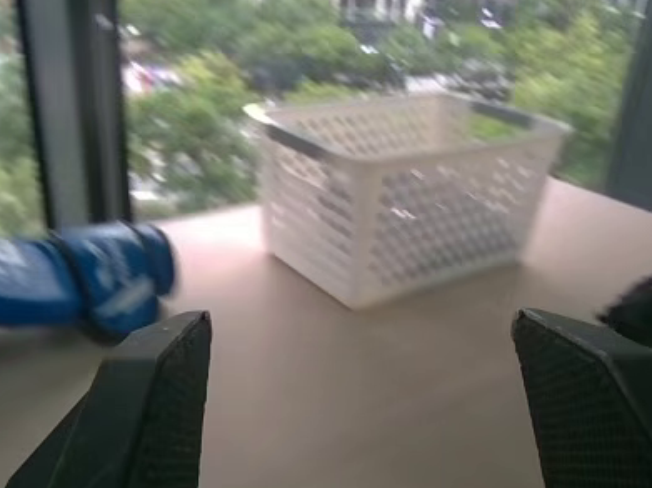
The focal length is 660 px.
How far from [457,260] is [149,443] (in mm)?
473

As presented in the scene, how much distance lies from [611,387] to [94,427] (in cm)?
5.6

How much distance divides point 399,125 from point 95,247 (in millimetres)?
326

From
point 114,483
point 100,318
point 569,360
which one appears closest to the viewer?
point 114,483

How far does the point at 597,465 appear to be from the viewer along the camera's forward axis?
0.244ft

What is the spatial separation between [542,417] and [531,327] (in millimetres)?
14

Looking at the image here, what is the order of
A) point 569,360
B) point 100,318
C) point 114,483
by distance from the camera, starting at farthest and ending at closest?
point 100,318 > point 569,360 > point 114,483

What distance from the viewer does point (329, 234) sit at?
483 millimetres

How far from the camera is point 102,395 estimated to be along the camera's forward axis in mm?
70

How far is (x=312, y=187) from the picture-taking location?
0.487 metres

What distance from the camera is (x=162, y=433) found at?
2.79 inches

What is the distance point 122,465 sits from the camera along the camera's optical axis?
6.2cm

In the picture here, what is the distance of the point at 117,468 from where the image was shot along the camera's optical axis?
0.201 feet

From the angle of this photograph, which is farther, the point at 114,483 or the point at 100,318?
the point at 100,318

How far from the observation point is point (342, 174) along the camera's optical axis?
0.458 metres

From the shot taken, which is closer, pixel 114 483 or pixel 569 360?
pixel 114 483

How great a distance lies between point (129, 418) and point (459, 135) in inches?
23.85

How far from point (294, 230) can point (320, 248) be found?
0.036 metres

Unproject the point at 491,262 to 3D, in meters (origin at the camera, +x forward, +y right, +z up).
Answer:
(0.561, 0.138, -0.016)

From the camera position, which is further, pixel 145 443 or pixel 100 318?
pixel 100 318

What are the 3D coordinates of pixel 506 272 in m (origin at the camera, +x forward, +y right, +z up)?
(0.571, 0.154, -0.025)

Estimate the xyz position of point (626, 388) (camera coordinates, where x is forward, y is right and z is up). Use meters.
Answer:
(0.071, 0.033, -0.016)

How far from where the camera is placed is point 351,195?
45.6 centimetres
